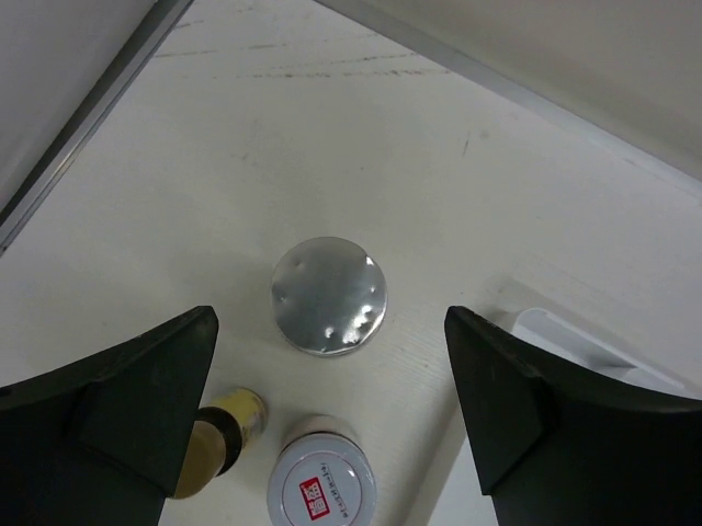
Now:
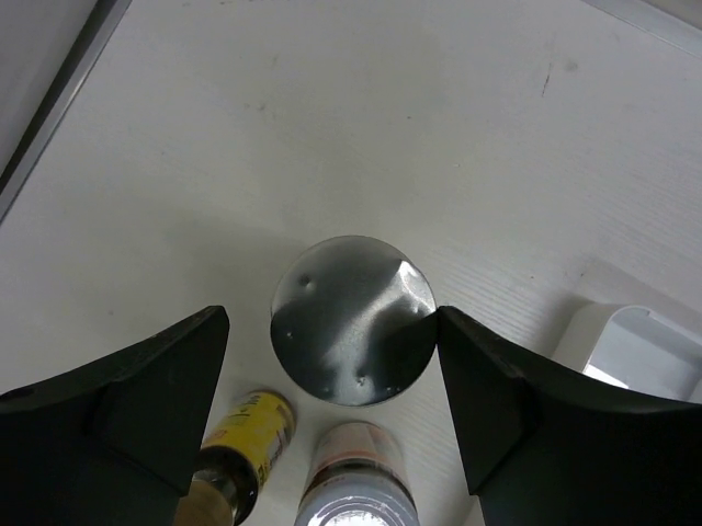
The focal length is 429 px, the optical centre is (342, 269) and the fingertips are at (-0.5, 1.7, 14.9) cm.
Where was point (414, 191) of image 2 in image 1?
[367, 223]
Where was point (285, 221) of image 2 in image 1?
[262, 245]
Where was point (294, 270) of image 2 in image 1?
[287, 256]
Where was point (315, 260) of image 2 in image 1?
[302, 249]
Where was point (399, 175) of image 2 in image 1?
[356, 210]
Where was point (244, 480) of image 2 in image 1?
[232, 435]
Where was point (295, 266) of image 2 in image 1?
[287, 255]
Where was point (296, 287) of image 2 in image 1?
[291, 267]
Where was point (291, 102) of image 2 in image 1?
[268, 153]
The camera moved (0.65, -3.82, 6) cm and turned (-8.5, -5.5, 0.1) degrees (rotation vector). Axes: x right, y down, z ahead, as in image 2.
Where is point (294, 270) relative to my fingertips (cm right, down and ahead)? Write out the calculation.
Same point in image 1: (287, 256)
Lens distortion: small
Corrected for the turn = (287, 256) rotated by (8.5, 5.5, -0.1) degrees = (328, 192)
Shift in y = 192 − 270 = -78 px
Pixels from centre = 192 − 269 = -77 px
Depth = (focal length × move down − pixels from centre × move ahead) / shift = (429 × (-3.82) − (-77) × 6) / (-78) = (-1638.78 − (-462)) / (-78) = -1176.78 / (-78) = 15.1 cm
Right of the camera = (x − centre x) × depth / focal length = (294 − 342) × 15.1 / 429 = -1.7 cm
Down from the camera = (y − centre y) × depth / focal length = (270 − 269) × 15.1 / 429 = 0.0 cm
Offset = (right, down, depth) − fingertips = (-1.7, 0.0, 15.1) − (-0.5, 1.7, 14.9) = (-1.2, -1.7, 0.2) cm
Would closing now pinch that exact spot? maybe
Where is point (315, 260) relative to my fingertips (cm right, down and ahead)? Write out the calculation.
Same point in image 1: (302, 249)
Lens distortion: small
Corrected for the turn = (302, 249) rotated by (8.5, 5.5, -0.1) degrees = (343, 185)
Shift in y = 185 − 260 = -75 px
Pixels from centre = 185 − 269 = -84 px
Depth = (focal length × move down − pixels from centre × move ahead) / shift = (429 × (-3.82) − (-84) × 6) / (-75) = (-1638.78 − (-504)) / (-75) = -1134.78 / (-75) = 15.1 cm
Right of the camera = (x − centre x) × depth / focal length = (315 − 342) × 15.1 / 429 = -1.0 cm
Down from the camera = (y − centre y) × depth / focal length = (260 − 269) × 15.1 / 429 = -0.3 cm
Offset = (right, down, depth) − fingertips = (-1.0, -0.3, 15.1) − (-0.5, 1.7, 14.9) = (-0.5, -2.0, 0.2) cm
Would closing now pinch that exact spot? no
